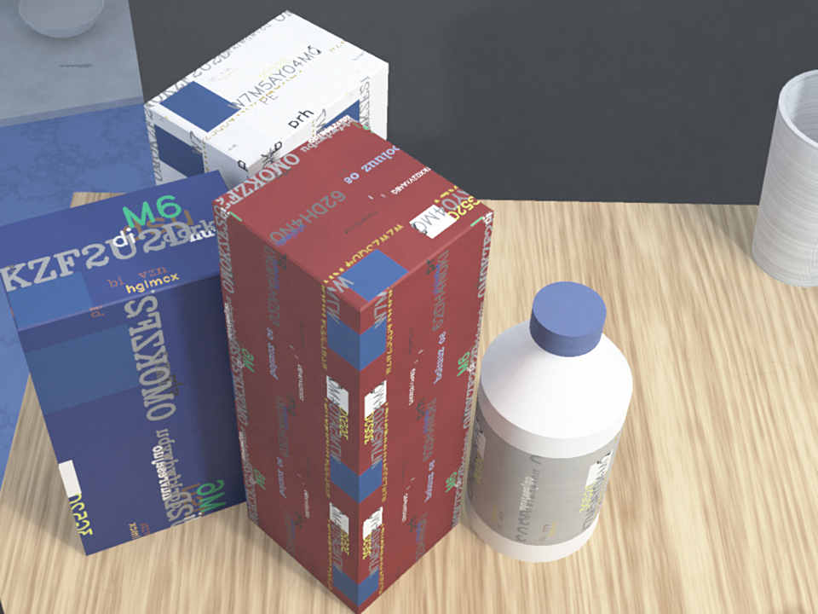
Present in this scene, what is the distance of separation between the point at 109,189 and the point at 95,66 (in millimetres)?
294

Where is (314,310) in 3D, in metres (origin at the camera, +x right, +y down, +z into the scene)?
(-0.033, 0.001, 0.438)

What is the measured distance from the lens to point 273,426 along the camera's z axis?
521 millimetres

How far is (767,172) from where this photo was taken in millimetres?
691

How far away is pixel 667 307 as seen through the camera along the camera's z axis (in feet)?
2.32

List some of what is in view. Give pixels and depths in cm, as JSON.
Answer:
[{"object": "bottle", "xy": [546, 427], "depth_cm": 51.9}]

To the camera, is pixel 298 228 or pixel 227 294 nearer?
pixel 298 228

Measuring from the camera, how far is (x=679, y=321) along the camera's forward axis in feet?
2.29

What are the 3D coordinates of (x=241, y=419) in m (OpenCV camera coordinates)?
(-0.072, 0.049, 0.542)

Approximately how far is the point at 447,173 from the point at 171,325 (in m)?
0.62

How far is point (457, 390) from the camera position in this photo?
20.28 inches

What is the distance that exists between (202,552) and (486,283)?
0.744ft

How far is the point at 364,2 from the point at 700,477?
0.49 m

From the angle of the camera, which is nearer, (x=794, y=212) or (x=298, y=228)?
(x=298, y=228)

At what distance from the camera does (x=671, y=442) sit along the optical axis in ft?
2.11

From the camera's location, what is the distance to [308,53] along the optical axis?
1.870ft

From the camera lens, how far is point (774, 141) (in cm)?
67.1
